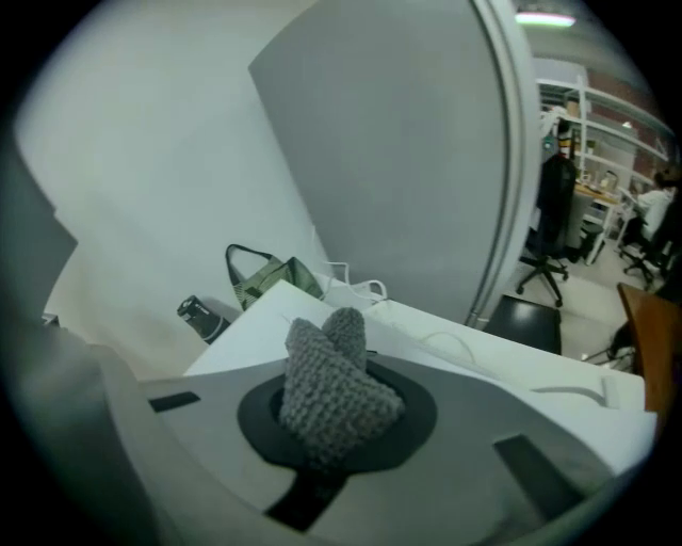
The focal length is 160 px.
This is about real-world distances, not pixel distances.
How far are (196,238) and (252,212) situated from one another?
0.615ft

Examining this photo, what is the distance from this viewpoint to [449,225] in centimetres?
30.7

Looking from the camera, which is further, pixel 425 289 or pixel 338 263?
pixel 338 263

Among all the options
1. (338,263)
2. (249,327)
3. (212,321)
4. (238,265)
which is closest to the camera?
(249,327)

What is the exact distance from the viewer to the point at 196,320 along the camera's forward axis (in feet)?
1.05

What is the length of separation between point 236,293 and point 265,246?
0.18 meters

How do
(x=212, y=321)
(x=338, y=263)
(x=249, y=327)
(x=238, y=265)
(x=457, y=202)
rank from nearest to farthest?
(x=249, y=327)
(x=457, y=202)
(x=212, y=321)
(x=238, y=265)
(x=338, y=263)

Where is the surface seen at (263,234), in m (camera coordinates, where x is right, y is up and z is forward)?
(-0.267, 0.125, 0.505)

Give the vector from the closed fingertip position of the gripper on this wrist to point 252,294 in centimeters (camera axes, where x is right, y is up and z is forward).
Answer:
(-22.8, -0.9, 27.7)

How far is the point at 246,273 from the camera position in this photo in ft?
1.59

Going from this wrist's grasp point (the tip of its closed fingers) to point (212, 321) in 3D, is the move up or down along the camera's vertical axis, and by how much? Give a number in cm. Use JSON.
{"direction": "down", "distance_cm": 8.3}

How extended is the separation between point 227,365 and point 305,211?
1.836 feet

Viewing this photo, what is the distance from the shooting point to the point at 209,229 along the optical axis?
0.39 metres

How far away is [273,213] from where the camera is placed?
20.17 inches

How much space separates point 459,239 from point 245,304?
0.57 meters

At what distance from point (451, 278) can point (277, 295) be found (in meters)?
0.41

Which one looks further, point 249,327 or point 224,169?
point 224,169

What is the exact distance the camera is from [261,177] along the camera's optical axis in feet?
1.49

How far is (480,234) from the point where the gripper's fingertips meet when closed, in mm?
368

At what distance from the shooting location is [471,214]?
0.27m

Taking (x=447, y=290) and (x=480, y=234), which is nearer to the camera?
(x=480, y=234)

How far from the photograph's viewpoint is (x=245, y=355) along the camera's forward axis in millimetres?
154

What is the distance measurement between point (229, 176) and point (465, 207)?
2.039ft

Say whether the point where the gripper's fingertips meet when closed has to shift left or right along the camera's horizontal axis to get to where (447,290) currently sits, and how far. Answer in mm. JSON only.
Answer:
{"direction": "right", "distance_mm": 297}

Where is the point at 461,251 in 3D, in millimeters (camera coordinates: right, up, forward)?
(274, 46, 319)

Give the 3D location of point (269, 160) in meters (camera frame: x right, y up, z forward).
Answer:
(-0.247, 0.371, 0.450)

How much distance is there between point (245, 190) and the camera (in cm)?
43.2
